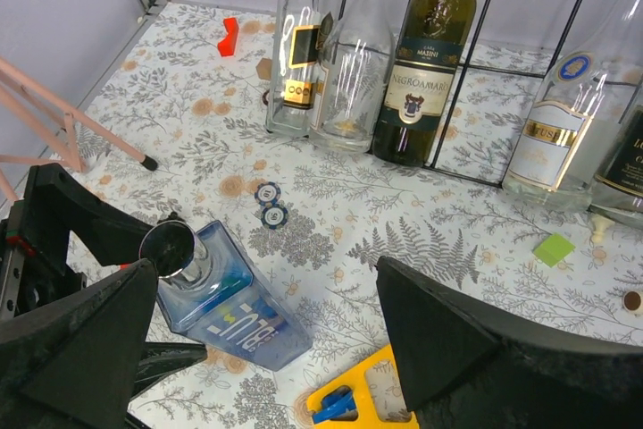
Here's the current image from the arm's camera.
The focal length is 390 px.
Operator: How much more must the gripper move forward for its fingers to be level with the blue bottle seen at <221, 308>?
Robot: 2.9 cm
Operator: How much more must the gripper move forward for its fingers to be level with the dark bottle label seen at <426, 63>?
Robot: 33.6 cm
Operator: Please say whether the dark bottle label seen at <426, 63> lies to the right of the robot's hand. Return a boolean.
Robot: true
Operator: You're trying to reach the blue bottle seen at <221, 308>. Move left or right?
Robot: left
